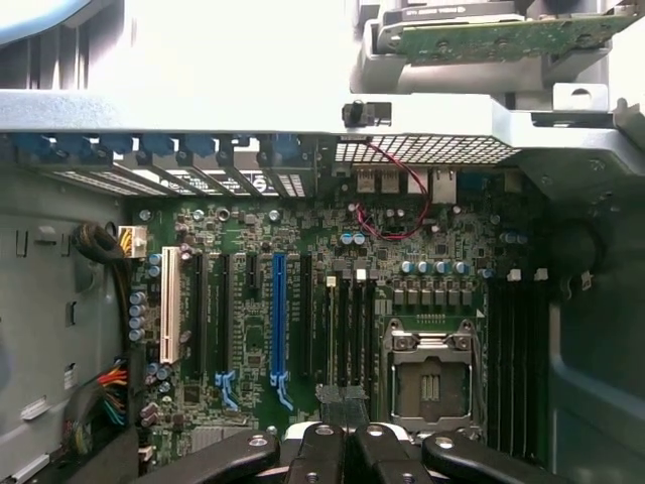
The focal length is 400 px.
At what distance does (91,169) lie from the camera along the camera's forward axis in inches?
8.19

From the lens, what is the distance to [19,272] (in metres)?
0.205

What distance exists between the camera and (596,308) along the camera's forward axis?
259mm

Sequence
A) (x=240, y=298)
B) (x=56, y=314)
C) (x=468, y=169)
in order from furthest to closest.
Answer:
(x=240, y=298) > (x=468, y=169) > (x=56, y=314)

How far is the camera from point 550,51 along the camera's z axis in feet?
0.959

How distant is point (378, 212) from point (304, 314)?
3.81 inches

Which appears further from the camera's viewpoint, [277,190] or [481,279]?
[481,279]

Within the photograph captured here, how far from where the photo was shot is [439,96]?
0.518 ft

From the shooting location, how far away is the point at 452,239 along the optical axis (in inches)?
12.14

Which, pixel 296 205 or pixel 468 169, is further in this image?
pixel 296 205

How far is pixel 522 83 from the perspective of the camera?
1.066 feet

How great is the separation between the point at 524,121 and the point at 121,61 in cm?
31.1

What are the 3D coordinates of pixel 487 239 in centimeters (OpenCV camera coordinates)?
(12.9, -0.6, 30.9)

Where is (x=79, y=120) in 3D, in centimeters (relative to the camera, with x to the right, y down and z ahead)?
(-9.7, -5.1, 15.7)

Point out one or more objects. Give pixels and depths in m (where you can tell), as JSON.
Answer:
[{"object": "thin red wire", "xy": [427, 201]}, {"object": "CPU socket", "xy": [430, 379], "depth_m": 0.303}]

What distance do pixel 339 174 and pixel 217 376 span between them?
173 mm

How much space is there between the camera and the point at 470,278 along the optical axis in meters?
0.307

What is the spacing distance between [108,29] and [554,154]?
34.9 centimetres
